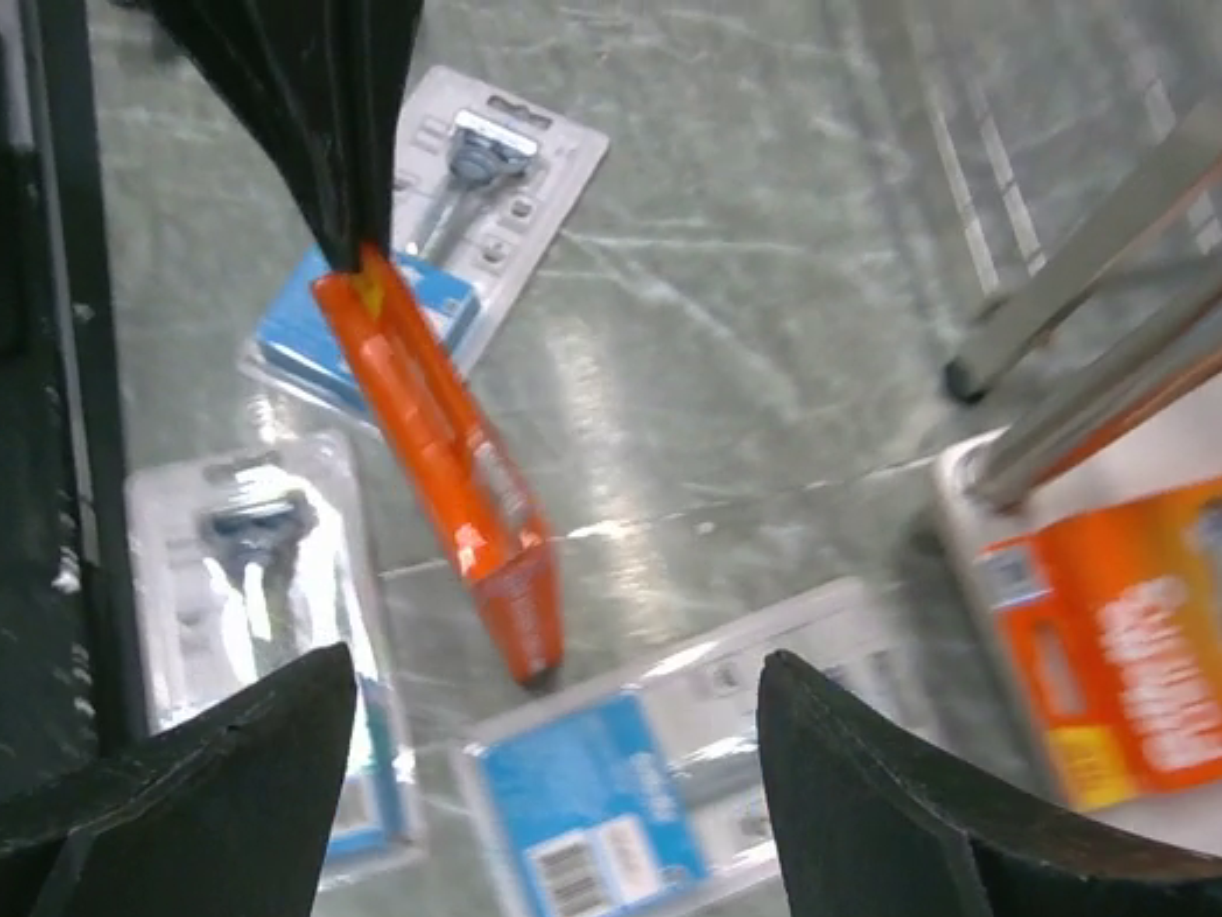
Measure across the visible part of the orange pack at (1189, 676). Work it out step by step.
Physical span ≈ 9.9 cm
Opposite edges: (1142, 500), (1217, 777)
Span in pixels = √((1217 − 1142)² + (777 − 500)²) = 287 px
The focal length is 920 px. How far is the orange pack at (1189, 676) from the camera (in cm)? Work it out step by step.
Distance = focal length × physical span / span in pixels = 920 × 9.9 / 287 = 31.7 cm
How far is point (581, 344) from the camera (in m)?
0.442
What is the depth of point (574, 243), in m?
0.456
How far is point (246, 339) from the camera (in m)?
0.442
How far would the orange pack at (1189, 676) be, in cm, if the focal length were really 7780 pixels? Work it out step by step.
Distance = focal length × physical span / span in pixels = 7780 × 9.9 / 287 = 268.4 cm
